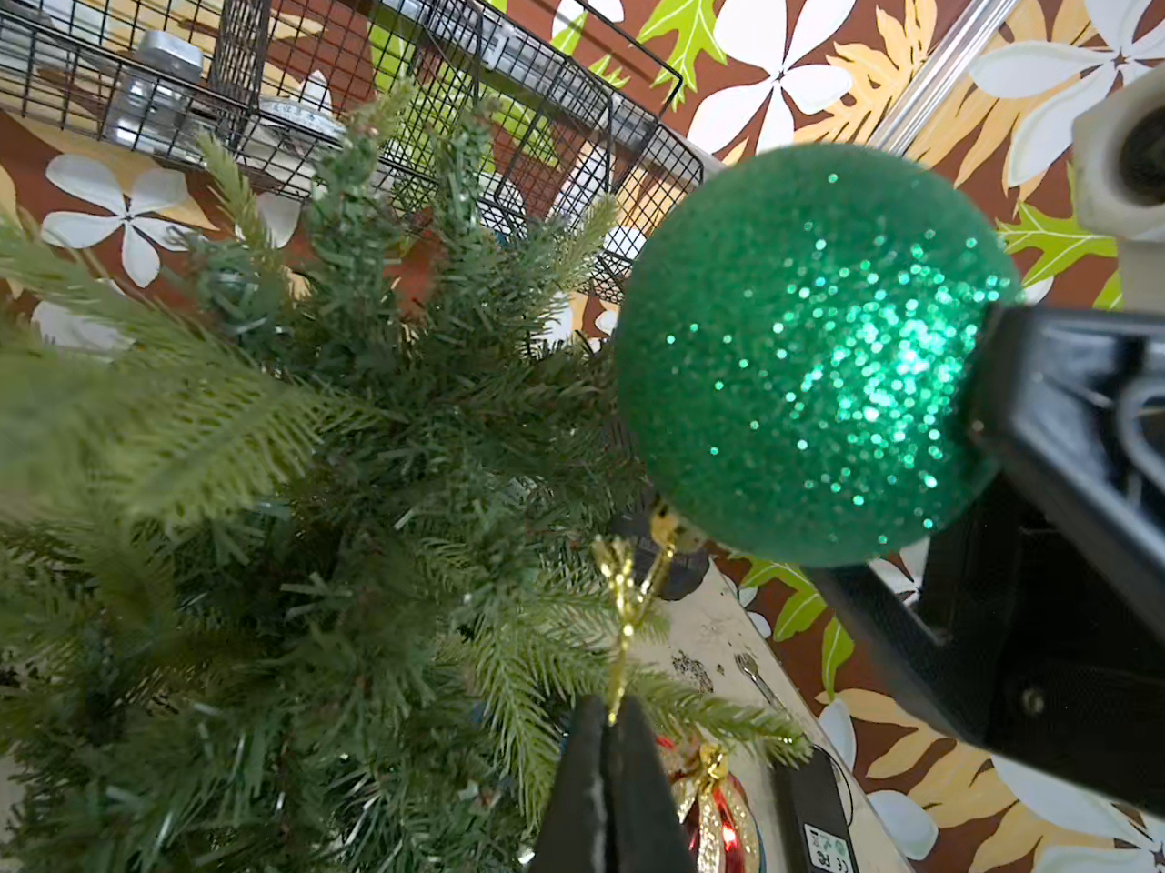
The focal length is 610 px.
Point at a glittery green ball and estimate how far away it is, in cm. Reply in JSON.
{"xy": [819, 279], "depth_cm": 6.9}
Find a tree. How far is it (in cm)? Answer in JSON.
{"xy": [267, 639], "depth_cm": 20.2}
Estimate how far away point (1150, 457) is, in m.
0.06
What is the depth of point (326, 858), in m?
0.17
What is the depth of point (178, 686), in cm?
19.7
